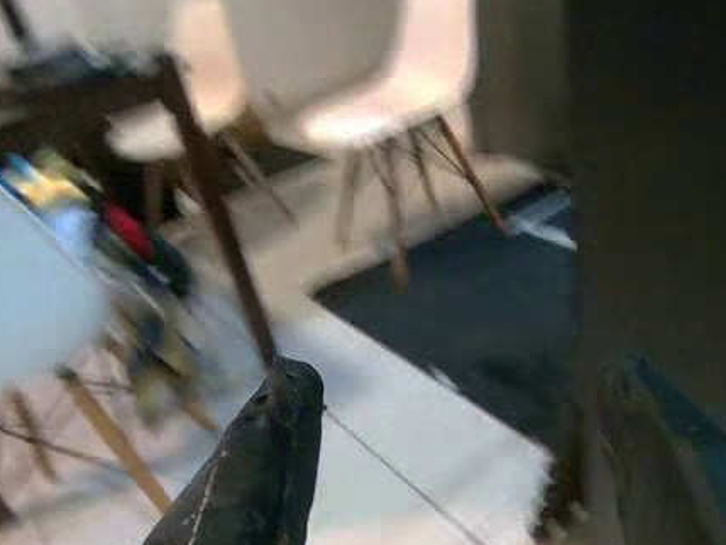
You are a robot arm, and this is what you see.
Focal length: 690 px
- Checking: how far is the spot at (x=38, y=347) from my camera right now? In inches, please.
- 36.7 in
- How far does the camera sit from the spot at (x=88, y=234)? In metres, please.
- 0.987 m
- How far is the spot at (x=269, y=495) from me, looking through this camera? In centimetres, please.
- 7.2 cm
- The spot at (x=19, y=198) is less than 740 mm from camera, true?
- No
